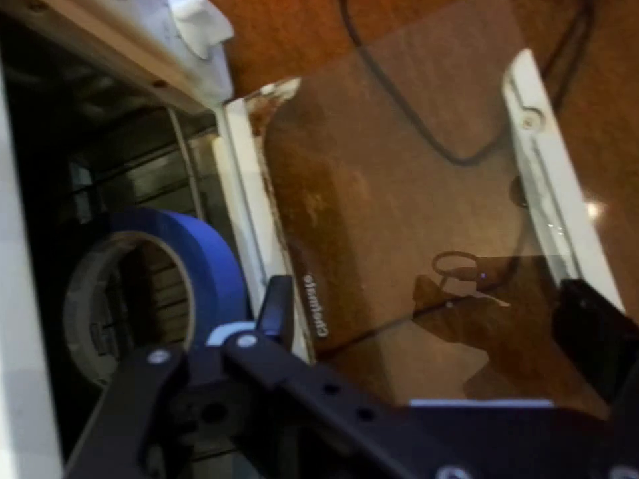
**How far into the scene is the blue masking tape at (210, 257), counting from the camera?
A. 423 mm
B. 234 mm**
B

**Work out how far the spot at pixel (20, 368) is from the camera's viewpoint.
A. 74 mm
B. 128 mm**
B

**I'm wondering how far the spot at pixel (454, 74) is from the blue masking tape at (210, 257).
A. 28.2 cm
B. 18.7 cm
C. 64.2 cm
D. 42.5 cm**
B

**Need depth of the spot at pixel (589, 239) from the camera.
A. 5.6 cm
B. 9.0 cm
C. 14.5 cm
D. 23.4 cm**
D

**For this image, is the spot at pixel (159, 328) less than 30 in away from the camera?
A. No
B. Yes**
B

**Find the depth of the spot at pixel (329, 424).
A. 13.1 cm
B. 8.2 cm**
B

